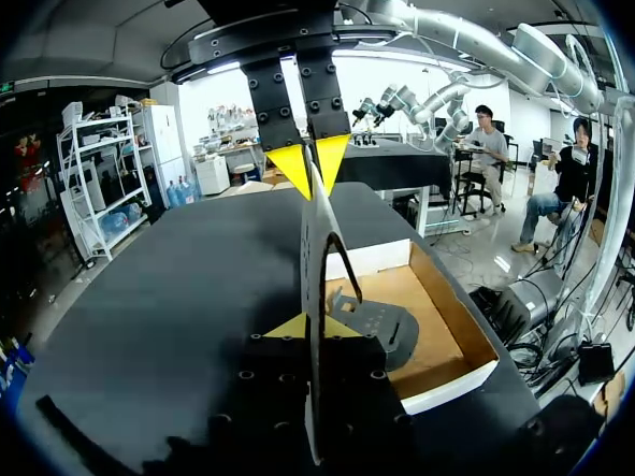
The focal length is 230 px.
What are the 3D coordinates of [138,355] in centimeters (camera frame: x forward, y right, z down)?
(18.0, -21.2, 14.2)

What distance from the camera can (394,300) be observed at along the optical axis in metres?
0.237

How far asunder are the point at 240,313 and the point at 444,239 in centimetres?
193.3

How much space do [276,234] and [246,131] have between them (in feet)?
15.705

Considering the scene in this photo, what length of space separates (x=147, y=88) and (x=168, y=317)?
17.573 ft

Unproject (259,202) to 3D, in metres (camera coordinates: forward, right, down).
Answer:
(0.605, -0.159, -0.097)

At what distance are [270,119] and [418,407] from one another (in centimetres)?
20.2

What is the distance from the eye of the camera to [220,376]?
0.568 feet

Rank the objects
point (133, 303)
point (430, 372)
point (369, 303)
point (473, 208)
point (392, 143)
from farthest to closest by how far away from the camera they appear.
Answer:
point (473, 208), point (392, 143), point (133, 303), point (369, 303), point (430, 372)

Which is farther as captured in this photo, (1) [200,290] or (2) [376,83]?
(2) [376,83]

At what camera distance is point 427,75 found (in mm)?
1521

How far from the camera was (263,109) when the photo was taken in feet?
0.375

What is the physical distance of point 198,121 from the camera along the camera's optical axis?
4.076 m

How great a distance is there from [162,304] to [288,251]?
217mm

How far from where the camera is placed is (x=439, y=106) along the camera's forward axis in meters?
1.103

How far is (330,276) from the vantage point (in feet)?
0.933

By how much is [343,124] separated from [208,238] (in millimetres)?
405

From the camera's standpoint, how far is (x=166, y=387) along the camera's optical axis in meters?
0.152

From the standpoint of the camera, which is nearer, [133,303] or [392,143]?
[133,303]

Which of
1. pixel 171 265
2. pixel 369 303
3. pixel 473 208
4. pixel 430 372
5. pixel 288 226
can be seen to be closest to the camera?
pixel 430 372

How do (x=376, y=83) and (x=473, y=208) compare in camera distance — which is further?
(x=376, y=83)

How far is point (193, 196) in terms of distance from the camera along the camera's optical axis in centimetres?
343.0

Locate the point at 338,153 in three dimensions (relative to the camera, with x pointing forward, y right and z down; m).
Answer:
(0.134, 0.014, -0.053)
